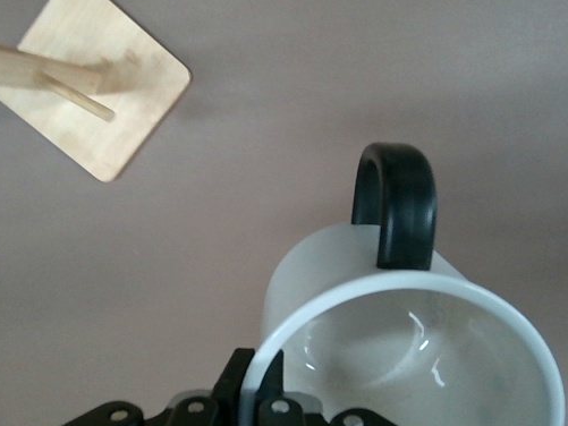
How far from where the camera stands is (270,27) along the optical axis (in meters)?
0.47

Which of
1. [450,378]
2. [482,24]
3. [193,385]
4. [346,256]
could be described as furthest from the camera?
[193,385]

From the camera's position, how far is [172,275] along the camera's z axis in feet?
1.75

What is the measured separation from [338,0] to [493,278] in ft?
1.22

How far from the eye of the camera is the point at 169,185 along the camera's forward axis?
20.07 inches

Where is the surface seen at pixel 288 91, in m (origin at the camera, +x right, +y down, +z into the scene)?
(0.005, -0.134, 0.488)

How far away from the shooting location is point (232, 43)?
0.48m

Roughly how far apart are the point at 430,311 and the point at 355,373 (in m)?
0.04

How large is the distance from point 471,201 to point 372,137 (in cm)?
14.0

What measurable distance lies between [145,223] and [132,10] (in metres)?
0.23

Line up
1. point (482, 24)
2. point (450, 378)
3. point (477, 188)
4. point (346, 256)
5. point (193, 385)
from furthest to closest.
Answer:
1. point (193, 385)
2. point (477, 188)
3. point (482, 24)
4. point (450, 378)
5. point (346, 256)

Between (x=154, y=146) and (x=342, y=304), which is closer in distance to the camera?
(x=342, y=304)

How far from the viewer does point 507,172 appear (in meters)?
0.51

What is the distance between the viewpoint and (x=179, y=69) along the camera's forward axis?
47.3 cm

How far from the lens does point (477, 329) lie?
16.2cm

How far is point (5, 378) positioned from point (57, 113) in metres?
0.36

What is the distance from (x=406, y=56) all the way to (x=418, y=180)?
0.40 m

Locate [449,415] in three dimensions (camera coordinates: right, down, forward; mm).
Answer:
(65, 79, 169)

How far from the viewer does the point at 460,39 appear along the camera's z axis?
477 millimetres

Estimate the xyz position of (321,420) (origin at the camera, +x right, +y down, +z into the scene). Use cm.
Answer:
(1.0, 5.7, 11.8)

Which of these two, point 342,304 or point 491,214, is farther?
point 491,214

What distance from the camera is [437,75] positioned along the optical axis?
0.48 m

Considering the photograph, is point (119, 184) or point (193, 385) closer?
point (119, 184)
